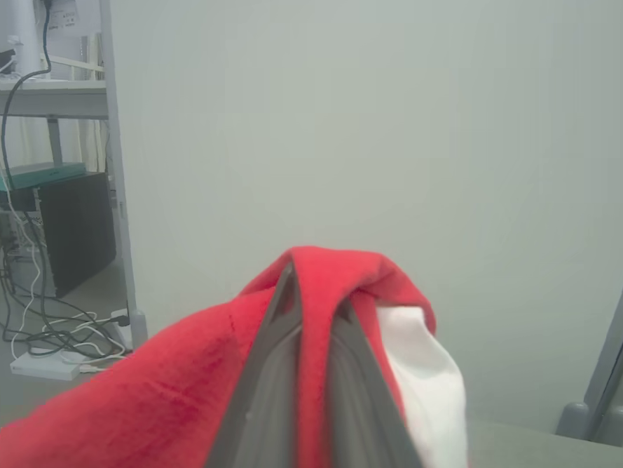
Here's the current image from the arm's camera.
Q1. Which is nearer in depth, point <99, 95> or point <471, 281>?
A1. point <471, 281>

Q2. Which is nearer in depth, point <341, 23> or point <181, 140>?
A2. point <341, 23>

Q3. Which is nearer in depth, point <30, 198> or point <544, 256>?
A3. point <544, 256>

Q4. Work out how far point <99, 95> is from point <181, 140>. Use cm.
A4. 23

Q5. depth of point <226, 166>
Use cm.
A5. 66

